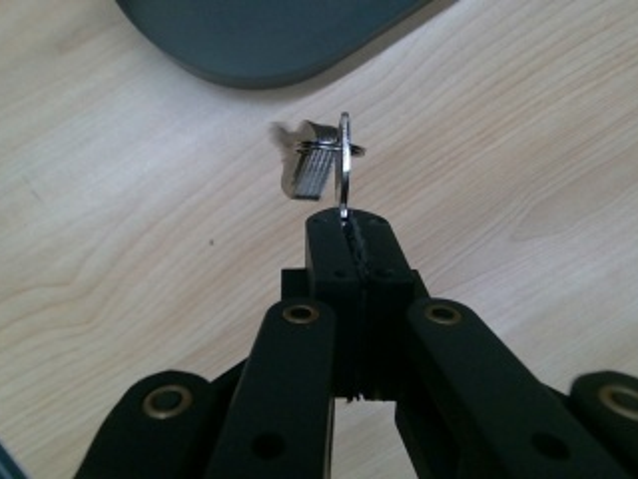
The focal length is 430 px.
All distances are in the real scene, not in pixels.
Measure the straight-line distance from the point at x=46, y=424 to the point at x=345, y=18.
28.7 centimeters.

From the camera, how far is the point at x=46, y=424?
24.7 centimeters.

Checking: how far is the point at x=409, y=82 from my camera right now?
24.0 centimeters.

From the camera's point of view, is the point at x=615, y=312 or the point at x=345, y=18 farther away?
The point at x=615, y=312.

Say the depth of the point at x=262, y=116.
23.7 centimeters.

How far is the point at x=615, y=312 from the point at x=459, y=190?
12.2 centimeters.

